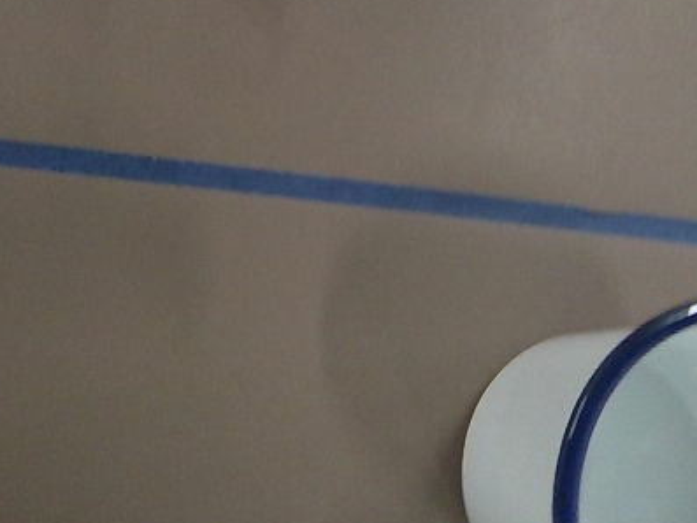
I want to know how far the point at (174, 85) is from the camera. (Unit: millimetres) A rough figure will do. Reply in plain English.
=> It's roughly 317 mm from the lens.
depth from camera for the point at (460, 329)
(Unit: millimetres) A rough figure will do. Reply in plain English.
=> 329 mm.
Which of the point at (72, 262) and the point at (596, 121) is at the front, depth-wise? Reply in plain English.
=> The point at (72, 262) is nearer.
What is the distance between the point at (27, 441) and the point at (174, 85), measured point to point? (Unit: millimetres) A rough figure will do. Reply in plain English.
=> That's roughly 144 mm.
